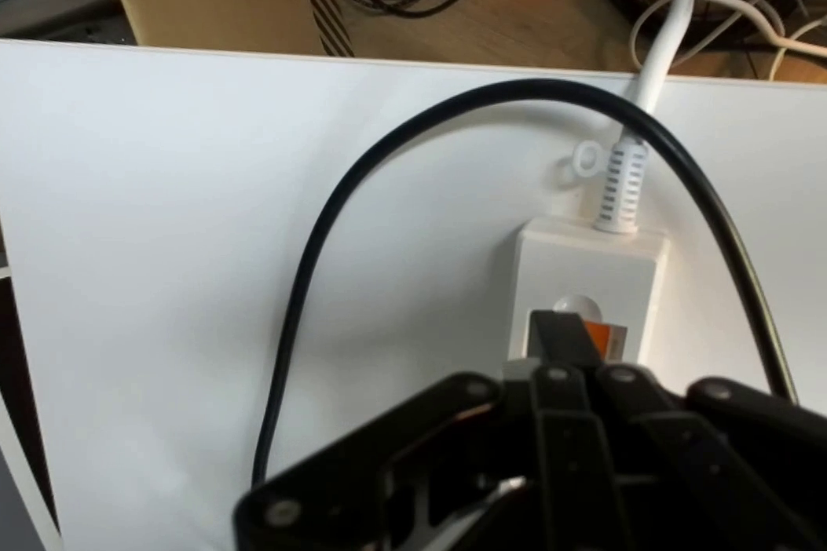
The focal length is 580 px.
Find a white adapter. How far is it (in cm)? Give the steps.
Position in the image: (589, 271)
Edges: (514, 286), (658, 296)
Size in pixels = sqrt((658 - 514)^2 + (296 - 286)^2) = 144 px
Actual size: about 4.8 cm
Depth = focal length * actual size / size in pixels = 580 * 4.8 / 144 = 19.3 cm
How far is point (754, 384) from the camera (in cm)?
21.5
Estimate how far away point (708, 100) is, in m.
0.195
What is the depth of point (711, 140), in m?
0.198
